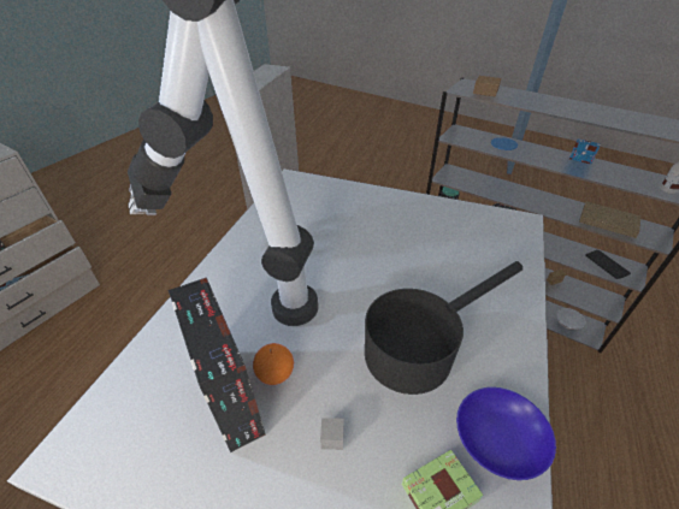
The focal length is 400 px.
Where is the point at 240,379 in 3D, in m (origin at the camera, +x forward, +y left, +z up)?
(0.523, 0.131, -0.165)

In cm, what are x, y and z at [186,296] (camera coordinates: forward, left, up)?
(59.8, 22.9, -6.4)

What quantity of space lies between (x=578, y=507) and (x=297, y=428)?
1.19m

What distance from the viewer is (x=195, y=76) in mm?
537

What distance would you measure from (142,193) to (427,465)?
0.62 m

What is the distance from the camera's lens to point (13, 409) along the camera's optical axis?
1.56 meters

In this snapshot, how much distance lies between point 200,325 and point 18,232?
1858 millimetres

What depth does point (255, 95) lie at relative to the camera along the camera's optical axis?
0.56 meters

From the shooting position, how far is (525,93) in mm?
1485

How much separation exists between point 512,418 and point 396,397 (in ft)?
0.63

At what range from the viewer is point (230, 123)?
56.7cm

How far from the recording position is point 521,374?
2.375 ft

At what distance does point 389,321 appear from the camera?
2.651 feet

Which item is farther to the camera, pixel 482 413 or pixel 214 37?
pixel 482 413

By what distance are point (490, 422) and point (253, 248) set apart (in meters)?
0.65

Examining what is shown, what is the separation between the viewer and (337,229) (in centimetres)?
105.1

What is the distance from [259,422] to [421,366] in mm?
268

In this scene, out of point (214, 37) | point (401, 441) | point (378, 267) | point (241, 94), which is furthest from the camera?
point (378, 267)

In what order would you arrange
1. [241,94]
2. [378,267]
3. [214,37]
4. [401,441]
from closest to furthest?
[214,37], [241,94], [401,441], [378,267]

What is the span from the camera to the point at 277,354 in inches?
26.91

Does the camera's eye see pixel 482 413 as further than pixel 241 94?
Yes

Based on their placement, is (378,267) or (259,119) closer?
(259,119)

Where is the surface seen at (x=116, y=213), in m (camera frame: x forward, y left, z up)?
(2.543, 1.407, 0.255)
